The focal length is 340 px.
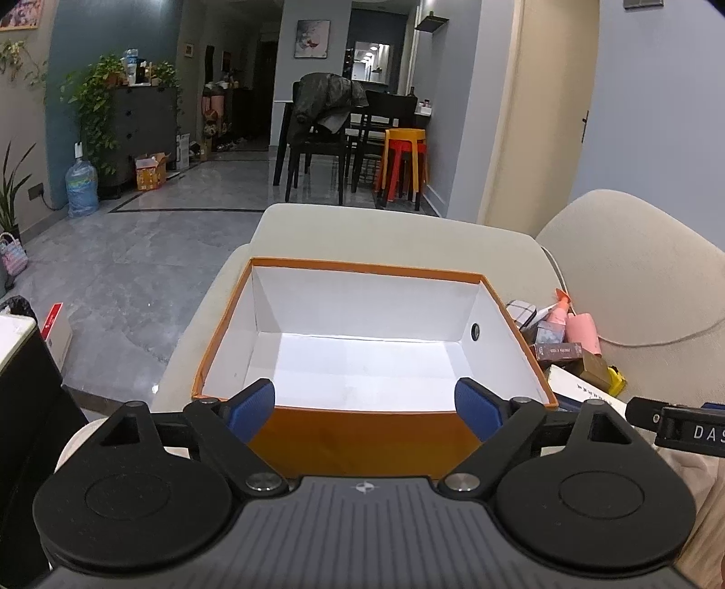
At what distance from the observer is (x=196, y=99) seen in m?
3.241

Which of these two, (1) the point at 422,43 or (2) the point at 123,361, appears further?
(1) the point at 422,43

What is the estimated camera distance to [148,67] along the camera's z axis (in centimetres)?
209.1

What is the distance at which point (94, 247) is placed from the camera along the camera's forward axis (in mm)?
1433

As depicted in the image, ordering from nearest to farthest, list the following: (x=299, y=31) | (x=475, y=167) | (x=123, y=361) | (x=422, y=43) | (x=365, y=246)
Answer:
(x=365, y=246), (x=123, y=361), (x=475, y=167), (x=422, y=43), (x=299, y=31)

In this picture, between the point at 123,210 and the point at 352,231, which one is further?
the point at 123,210

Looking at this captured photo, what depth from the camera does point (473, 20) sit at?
1.330m

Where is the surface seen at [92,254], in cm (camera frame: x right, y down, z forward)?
(-148.0, -26.7, 136.2)

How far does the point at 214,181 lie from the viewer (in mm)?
2587

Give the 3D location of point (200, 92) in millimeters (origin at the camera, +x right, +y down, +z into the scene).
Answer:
(-2117, -2675, 3305)

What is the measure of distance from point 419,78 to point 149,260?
8.598 ft

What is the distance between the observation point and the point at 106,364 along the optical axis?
32.00 inches

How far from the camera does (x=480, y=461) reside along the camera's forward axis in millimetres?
68

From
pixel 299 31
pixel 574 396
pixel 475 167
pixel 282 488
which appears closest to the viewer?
pixel 282 488

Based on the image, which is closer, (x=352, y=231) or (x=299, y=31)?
(x=352, y=231)

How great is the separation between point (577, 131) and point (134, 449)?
2.285 metres

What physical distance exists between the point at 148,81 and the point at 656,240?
3.612m

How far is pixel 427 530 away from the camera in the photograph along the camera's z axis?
48 mm

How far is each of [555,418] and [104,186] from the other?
3011 mm

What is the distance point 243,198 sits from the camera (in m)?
2.214

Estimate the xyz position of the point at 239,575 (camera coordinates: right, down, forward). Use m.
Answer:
(-0.019, 0.041, 0.036)

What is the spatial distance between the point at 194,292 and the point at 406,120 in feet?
6.428

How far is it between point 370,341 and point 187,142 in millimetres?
3587
